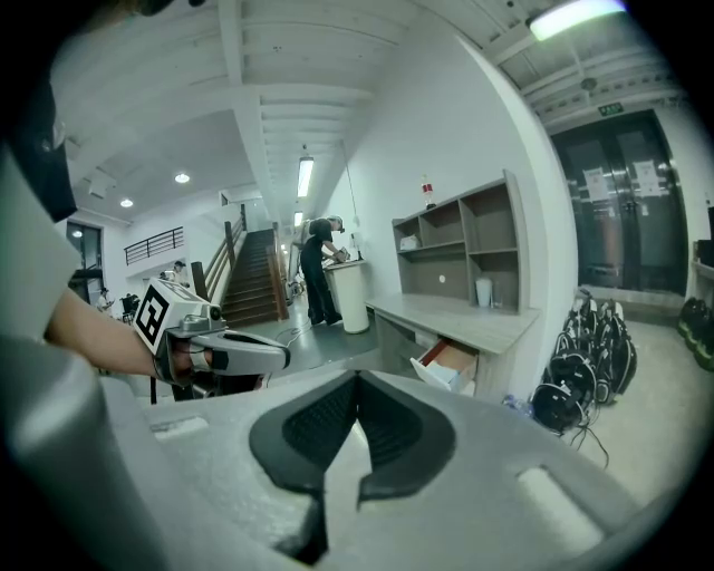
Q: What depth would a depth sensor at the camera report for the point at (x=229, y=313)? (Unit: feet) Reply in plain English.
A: The picture puts the point at (x=229, y=313) at a depth of 9.1 ft.
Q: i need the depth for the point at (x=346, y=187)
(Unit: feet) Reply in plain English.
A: The camera's distance to the point at (x=346, y=187) comes out to 7.6 ft.
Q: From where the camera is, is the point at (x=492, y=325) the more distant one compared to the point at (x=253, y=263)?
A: no
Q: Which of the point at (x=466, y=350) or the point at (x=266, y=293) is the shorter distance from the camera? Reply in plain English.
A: Checking the point at (x=466, y=350) against the point at (x=266, y=293), the one with less depth is the point at (x=466, y=350).
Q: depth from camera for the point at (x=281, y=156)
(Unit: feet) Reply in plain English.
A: The point at (x=281, y=156) appears at a camera distance of 7.0 ft.
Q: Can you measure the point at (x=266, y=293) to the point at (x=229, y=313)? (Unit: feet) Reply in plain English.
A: Measured point to point, the point at (x=266, y=293) and the point at (x=229, y=313) are 2.8 ft apart.
